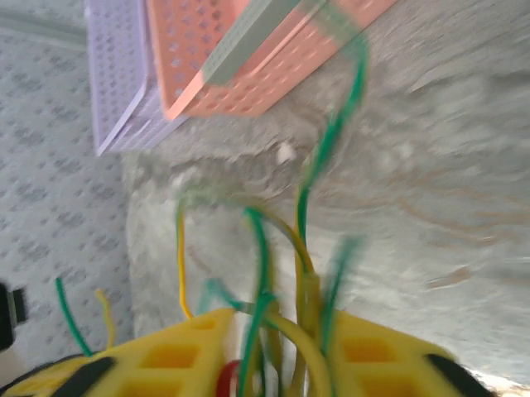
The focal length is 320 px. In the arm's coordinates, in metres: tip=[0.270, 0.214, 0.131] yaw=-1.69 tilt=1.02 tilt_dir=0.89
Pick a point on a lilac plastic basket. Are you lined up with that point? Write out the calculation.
Lilac plastic basket: at (129, 121)
Going straight down, the gripper lands at: (457, 268)
Error right in the picture ~ -0.289 m
Error up in the picture ~ 0.129 m
Picture right, in the arm's axes = (cos(yaw), sin(yaw)) = (cos(-1.69), sin(-1.69)) = (-0.119, -0.993)
Picture up, in the arm's axes = (-sin(yaw), cos(yaw)) = (0.993, -0.119)
Move = error right * picture right + error up * picture up = -0.289 * (-0.119, -0.993) + 0.129 * (0.993, -0.119) = (0.162, 0.272) m
Goal = tip + move = (0.270, 0.214) + (0.162, 0.272) = (0.432, 0.486) m
Length of the move = sqrt(0.162**2 + 0.272**2) = 0.317 m
Lined up (within 0.02 m)? 0.317 >= 0.02, so no
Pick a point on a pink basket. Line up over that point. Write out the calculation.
Pink basket: at (296, 47)
Going straight down, the gripper lands at: (457, 268)
Error right in the picture ~ -0.066 m
Error up in the picture ~ 0.128 m
Picture right, in the arm's axes = (cos(yaw), sin(yaw)) = (cos(-1.69), sin(-1.69)) = (-0.119, -0.993)
Picture up, in the arm's axes = (-sin(yaw), cos(yaw)) = (0.993, -0.119)
Move = error right * picture right + error up * picture up = -0.066 * (-0.119, -0.993) + 0.128 * (0.993, -0.119) = (0.135, 0.050) m
Goal = tip + move = (0.270, 0.214) + (0.135, 0.050) = (0.405, 0.264) m
Length of the move = sqrt(0.135**2 + 0.050**2) = 0.144 m
Lined up to begin with (within 0.02 m)? 0.144 >= 0.02, so no
